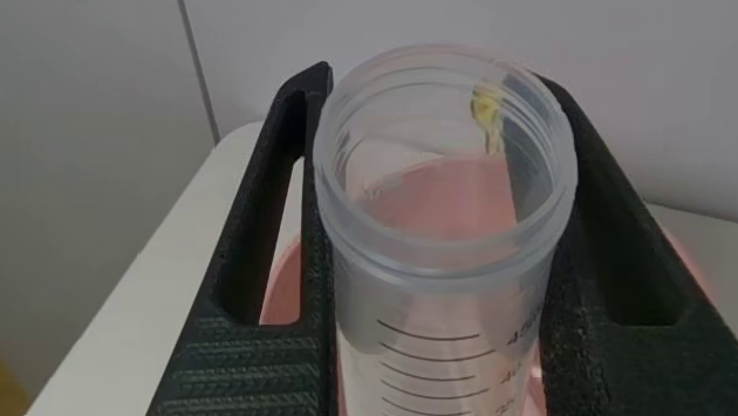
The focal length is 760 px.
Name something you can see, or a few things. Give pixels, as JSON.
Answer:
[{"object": "pink bowl", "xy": [285, 282]}, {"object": "clear graduated test tube", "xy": [435, 313]}]

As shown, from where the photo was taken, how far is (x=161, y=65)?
0.408 metres

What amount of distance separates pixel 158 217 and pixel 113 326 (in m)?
0.196

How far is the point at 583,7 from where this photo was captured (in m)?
0.300

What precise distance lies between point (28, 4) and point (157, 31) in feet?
0.261

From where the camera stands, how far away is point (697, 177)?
350 millimetres

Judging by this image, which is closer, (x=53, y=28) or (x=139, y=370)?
(x=139, y=370)

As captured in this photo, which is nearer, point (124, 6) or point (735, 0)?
point (735, 0)

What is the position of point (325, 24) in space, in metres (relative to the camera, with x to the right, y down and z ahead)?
(-0.021, -0.087, 0.350)

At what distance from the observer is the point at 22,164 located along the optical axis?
540mm

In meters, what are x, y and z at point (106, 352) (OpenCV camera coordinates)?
(-0.117, 0.063, 0.343)

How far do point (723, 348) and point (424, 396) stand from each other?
0.141 ft

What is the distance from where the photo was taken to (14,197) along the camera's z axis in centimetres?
58.8

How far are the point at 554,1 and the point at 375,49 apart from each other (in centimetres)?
8.9

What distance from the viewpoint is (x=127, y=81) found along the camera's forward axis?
1.406ft

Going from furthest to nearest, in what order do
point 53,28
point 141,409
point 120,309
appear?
point 53,28 > point 120,309 > point 141,409

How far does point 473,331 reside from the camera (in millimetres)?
96

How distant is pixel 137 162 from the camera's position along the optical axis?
492mm
